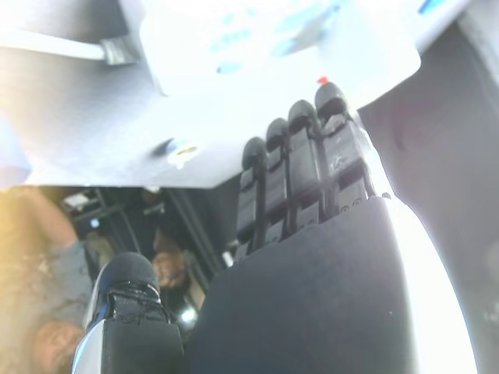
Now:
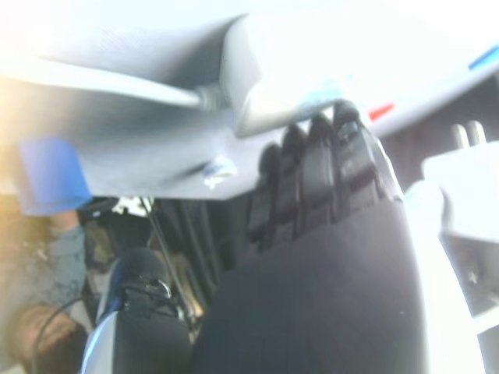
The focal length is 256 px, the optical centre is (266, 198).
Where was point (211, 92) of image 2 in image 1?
[114, 43]
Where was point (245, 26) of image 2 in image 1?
out of view
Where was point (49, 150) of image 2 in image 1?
out of view
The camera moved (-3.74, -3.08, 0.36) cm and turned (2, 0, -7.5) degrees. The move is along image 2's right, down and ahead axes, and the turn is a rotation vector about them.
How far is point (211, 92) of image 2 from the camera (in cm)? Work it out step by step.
In image 1: (114, 43)
Lens distortion: small
With the camera's turn undone = (114, 43) rotated by (-2, 0, 7.5) degrees = (138, 37)
Parallax in x = 138 - 211 = -73 px
Pixels from centre = 138 - 266 = -128 px
Depth = (focal length * move right - pixels from centre * move ahead) / parallax = (256 * (-3.74) - (-128) * 0.36) / (-73) = (-957.44 - (-46.08)) / (-73) = -911.36 / (-73) = 12.5 cm
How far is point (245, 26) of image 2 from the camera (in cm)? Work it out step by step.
In image 1: out of view, so can't triangulate
Estimated depth ~ 10.3 cm
